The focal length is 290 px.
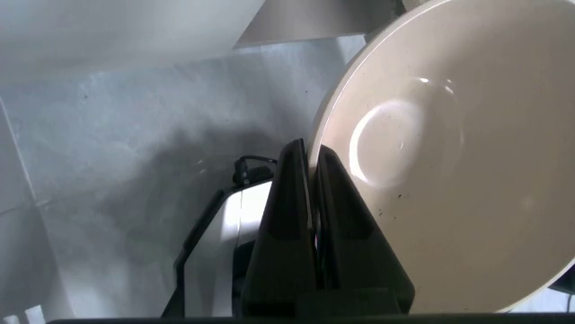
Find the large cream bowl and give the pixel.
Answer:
(450, 144)

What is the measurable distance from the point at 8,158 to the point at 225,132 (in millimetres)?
422

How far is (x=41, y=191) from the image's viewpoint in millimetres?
587

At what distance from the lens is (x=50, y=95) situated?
22.95 inches

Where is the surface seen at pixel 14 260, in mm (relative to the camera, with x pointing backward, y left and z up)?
(-485, 458, -160)

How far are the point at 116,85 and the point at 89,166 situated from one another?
0.184 meters

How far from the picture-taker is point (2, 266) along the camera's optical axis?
451 mm

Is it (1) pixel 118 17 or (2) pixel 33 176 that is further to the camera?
(2) pixel 33 176

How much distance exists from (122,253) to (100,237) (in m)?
0.060

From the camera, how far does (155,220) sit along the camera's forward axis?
683mm

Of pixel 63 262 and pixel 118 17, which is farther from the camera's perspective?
pixel 63 262

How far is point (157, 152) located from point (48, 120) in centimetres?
21.5

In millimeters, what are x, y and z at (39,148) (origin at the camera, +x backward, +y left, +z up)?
(-580, 497, 33)

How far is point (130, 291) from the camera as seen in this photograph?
2.228ft

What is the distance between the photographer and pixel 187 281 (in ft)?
1.687

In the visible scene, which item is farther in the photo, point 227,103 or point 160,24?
point 227,103

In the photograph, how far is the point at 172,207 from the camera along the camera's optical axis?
2.280 ft

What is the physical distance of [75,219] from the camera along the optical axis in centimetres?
61.6
